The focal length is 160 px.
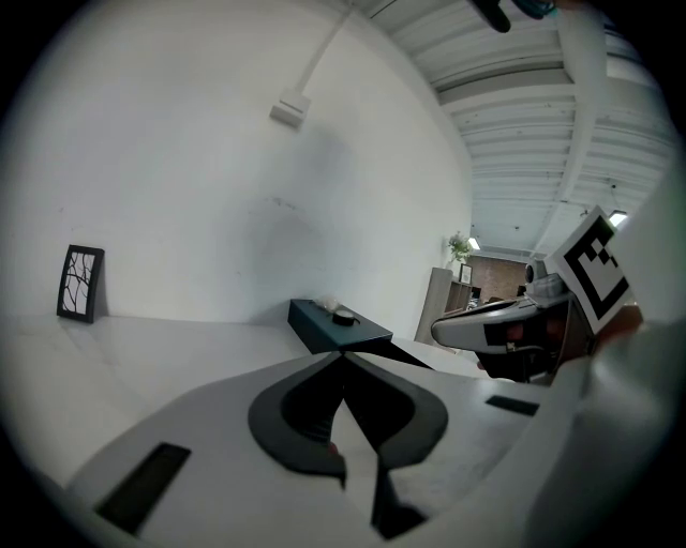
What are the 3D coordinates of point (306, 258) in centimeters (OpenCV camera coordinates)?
(-9.9, -4.4, 43.9)

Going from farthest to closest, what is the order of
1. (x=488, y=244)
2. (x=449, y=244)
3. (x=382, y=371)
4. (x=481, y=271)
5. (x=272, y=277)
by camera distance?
(x=481, y=271) > (x=488, y=244) > (x=449, y=244) > (x=272, y=277) > (x=382, y=371)

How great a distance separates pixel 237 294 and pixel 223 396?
36.1cm

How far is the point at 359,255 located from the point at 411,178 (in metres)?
0.490

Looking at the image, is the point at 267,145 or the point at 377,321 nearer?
the point at 267,145

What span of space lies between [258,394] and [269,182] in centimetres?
42.2

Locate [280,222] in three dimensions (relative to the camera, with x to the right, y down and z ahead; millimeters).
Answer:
(-153, -130, 378)

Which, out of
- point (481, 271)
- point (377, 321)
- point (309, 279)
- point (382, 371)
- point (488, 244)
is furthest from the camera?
point (481, 271)

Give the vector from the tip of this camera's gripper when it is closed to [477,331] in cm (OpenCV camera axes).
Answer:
(10.8, -0.4, 0.1)

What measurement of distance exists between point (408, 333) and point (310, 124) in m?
1.078

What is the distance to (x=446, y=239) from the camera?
1.046 metres

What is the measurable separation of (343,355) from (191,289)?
0.376 m

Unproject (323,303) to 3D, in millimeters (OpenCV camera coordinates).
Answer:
(-48, 74, 405)

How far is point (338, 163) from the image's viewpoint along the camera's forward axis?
1.441 ft

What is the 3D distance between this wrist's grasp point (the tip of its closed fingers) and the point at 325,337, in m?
0.183

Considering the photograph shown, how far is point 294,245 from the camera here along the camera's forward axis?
0.411 m

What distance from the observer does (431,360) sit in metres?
0.364

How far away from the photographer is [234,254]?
0.327 metres

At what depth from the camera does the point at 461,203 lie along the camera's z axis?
120.5 centimetres

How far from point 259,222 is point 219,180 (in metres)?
0.134

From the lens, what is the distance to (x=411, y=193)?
0.686 m

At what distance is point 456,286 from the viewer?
106.8 centimetres

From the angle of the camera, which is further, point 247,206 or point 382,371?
point 247,206

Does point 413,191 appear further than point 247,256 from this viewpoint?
Yes

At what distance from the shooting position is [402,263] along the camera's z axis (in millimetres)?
725

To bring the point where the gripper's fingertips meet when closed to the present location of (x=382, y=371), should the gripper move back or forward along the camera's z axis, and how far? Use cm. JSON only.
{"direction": "back", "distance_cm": 3.2}

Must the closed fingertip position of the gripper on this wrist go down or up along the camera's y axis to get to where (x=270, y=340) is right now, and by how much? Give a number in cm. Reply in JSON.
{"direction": "down", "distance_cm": 9.3}
